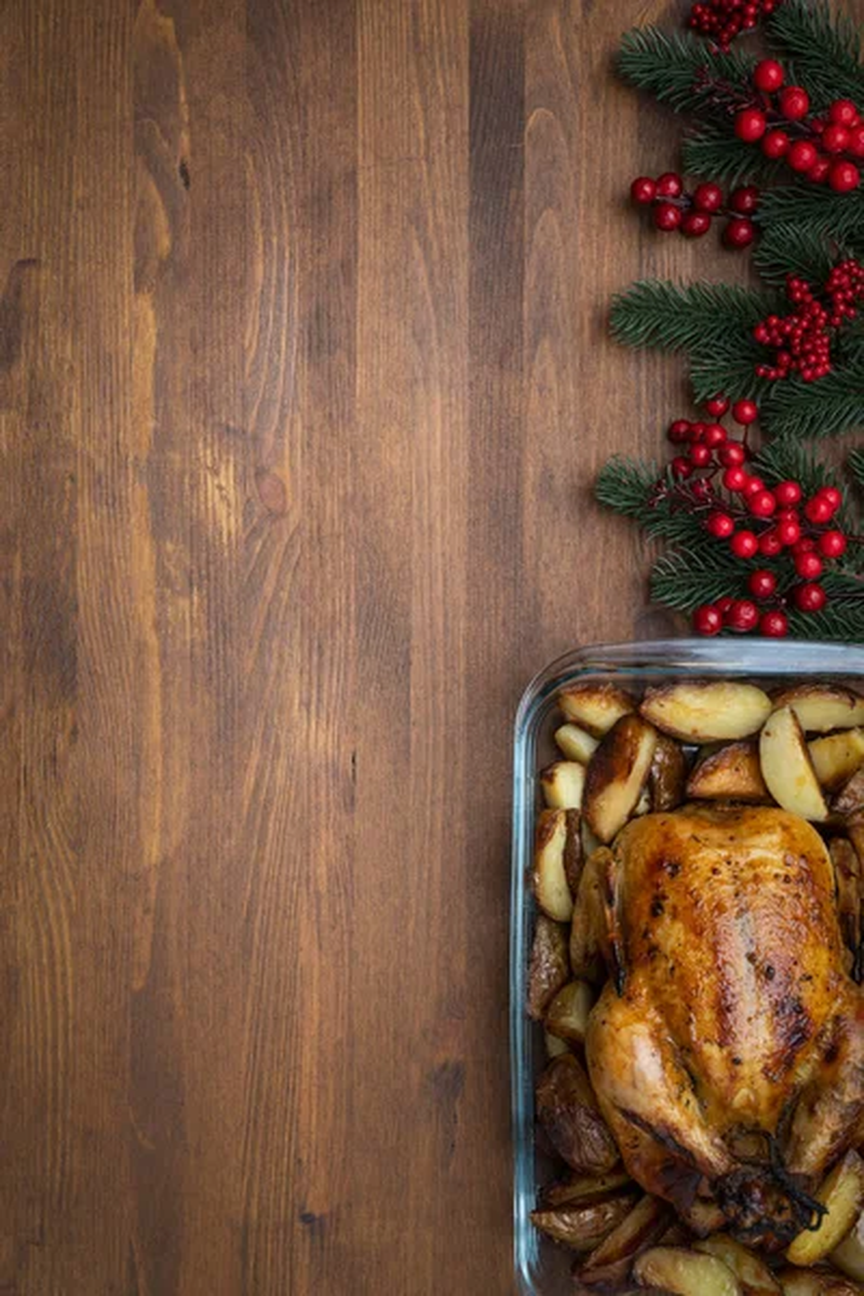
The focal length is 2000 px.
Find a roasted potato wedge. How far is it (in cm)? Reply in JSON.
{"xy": [618, 776], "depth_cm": 102.5}
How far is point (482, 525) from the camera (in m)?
1.129
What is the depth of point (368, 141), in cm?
112.6
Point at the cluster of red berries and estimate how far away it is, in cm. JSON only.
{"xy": [698, 208], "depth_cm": 110.4}
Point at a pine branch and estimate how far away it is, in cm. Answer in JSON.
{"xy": [685, 314], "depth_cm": 109.5}
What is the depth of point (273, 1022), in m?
1.126
